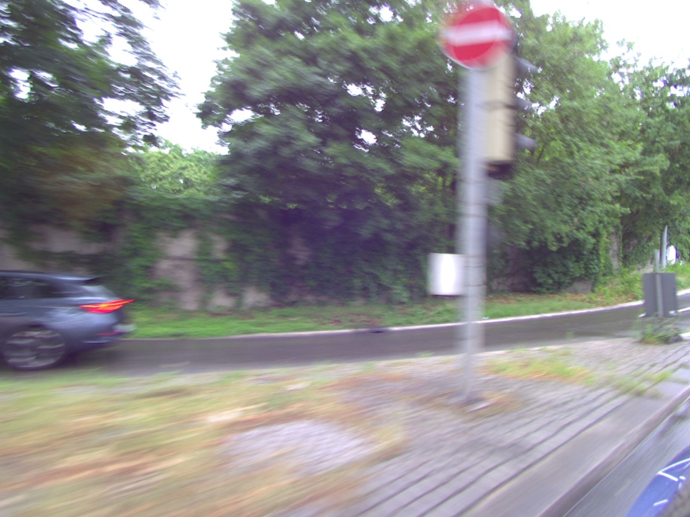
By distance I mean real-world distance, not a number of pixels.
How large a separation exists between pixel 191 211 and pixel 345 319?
4781mm

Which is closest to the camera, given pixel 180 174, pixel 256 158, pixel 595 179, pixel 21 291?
pixel 21 291

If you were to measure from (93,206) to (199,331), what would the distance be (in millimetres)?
4885

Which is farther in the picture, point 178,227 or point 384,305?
point 384,305

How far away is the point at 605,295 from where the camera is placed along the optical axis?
17.3 m

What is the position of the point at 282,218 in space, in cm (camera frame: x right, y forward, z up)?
(-191, 1327, 115)

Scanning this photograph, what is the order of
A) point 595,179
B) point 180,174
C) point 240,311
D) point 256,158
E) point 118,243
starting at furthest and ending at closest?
point 180,174 > point 595,179 > point 118,243 > point 240,311 > point 256,158

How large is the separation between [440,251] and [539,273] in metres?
15.1

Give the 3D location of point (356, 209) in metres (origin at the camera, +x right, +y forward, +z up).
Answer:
(0.32, 13.02, 1.40)

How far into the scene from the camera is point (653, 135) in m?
22.8

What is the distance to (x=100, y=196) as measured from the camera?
458 inches

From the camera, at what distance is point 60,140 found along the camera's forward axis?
38.1ft

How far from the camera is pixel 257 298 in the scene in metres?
12.4

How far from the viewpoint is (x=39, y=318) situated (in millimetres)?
6208

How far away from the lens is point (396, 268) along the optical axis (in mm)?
13648

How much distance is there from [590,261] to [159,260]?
641 inches

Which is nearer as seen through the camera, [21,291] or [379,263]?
[21,291]

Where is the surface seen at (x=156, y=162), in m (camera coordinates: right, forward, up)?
(-21.66, 49.40, 10.62)

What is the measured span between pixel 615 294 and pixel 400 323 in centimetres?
1060

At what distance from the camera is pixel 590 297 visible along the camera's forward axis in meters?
16.6

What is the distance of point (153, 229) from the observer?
1139 centimetres

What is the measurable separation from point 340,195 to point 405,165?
1.97 m

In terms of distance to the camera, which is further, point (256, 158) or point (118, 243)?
point (118, 243)
